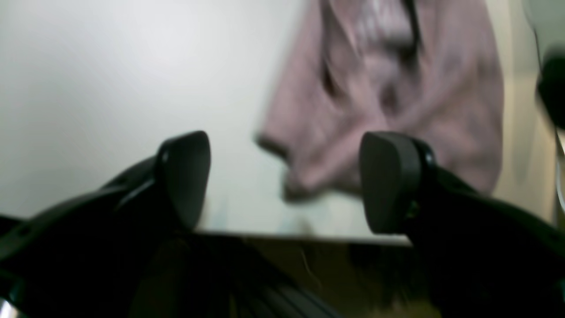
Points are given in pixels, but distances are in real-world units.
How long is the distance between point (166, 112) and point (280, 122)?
2.73 inches

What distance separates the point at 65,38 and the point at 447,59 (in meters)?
0.311

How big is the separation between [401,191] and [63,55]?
0.527 feet

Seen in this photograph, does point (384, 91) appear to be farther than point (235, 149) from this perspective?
Yes

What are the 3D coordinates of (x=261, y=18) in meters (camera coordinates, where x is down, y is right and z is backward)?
(-0.100, -0.018, -0.168)

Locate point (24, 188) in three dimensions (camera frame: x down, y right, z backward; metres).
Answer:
(0.012, -0.116, -0.104)

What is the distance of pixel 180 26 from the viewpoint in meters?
0.141

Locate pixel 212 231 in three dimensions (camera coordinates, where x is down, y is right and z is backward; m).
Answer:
(0.041, -0.044, -0.141)

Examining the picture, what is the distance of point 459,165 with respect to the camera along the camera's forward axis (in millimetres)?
242

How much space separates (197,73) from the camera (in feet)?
0.468

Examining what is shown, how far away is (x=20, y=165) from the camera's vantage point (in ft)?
0.340

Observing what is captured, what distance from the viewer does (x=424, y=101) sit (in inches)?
8.96

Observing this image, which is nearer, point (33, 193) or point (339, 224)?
point (33, 193)

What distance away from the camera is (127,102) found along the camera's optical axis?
0.125m

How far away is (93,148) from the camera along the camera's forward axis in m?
0.117

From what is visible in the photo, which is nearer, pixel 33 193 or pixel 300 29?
pixel 33 193

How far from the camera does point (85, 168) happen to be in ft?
0.377

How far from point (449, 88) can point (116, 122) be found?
0.949 feet

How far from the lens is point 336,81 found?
18.3 centimetres

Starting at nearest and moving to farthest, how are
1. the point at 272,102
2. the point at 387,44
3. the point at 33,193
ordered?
the point at 33,193
the point at 272,102
the point at 387,44

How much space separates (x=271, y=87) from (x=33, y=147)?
0.126 metres

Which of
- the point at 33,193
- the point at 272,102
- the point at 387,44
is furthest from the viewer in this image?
the point at 387,44

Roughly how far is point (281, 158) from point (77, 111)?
113 millimetres
